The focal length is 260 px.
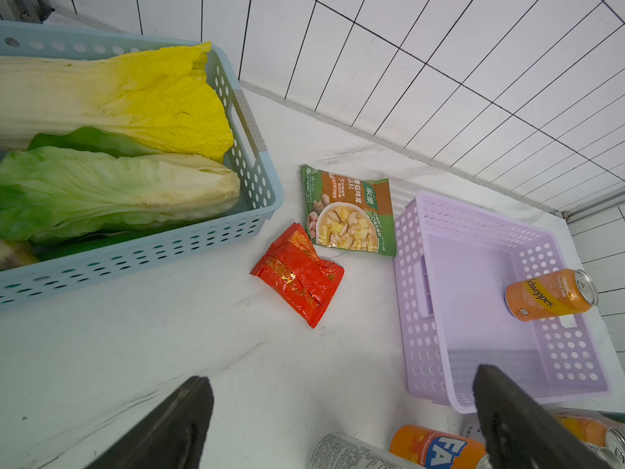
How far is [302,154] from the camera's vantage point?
41.7cm

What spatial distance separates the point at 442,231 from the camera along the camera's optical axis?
446 millimetres

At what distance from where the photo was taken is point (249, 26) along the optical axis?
370mm

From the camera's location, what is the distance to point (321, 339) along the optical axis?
319mm

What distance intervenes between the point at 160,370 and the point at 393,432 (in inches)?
10.51

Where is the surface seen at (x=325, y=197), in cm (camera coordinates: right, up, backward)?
(2.1, 5.1, -38.6)

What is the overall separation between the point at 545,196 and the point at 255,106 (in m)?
0.746

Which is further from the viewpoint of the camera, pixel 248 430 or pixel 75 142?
pixel 248 430

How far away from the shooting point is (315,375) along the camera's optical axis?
30.2 cm

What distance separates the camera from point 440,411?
0.342 metres

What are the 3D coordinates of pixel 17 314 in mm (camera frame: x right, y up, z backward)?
(-245, -62, -232)

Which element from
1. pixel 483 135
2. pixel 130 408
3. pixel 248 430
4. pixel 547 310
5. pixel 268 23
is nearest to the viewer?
pixel 130 408

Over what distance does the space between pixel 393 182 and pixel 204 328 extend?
369 millimetres

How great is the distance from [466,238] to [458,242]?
0.014 m

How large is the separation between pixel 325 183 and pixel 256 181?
12.9 centimetres

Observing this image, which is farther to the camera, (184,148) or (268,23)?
(268,23)

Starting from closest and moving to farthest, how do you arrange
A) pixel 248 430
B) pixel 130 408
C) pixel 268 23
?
pixel 130 408 < pixel 248 430 < pixel 268 23

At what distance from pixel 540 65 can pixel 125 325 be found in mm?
636

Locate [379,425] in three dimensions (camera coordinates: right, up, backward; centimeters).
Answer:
(8.0, -21.2, -30.8)

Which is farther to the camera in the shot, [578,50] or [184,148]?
[578,50]

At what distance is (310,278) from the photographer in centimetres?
32.1

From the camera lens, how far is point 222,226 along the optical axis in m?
0.257

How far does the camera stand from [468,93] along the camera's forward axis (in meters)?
0.436
